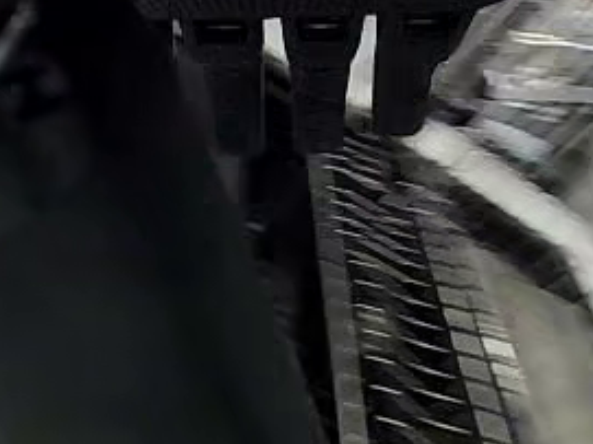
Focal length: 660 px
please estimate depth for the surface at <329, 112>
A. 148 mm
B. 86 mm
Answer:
A
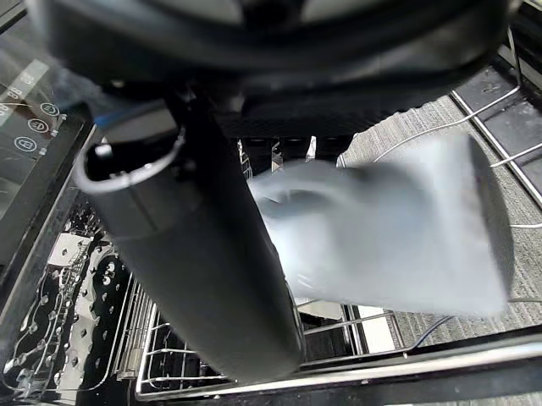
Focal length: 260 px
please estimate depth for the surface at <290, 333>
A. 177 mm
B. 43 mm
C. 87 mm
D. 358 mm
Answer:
C
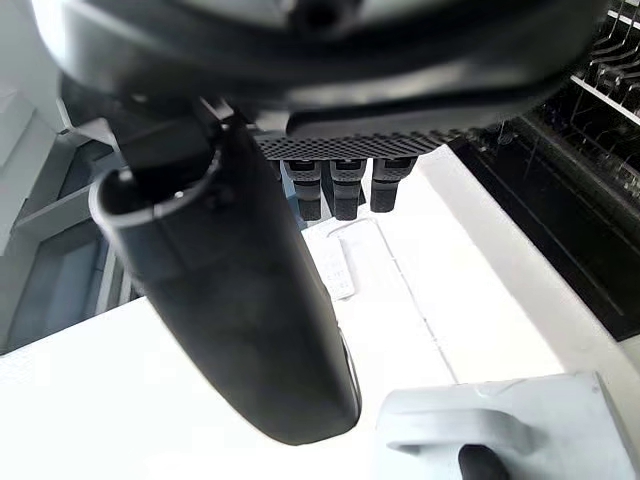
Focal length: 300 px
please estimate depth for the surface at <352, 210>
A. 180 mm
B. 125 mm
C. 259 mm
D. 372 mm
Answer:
A
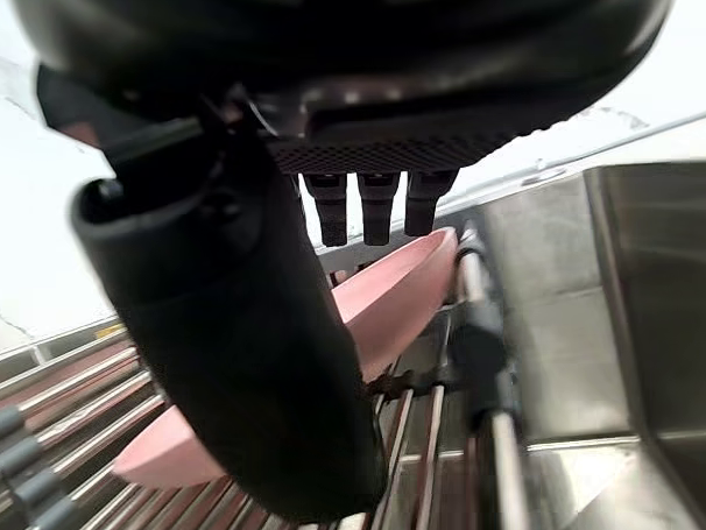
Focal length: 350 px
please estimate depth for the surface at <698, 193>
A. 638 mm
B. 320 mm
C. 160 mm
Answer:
C
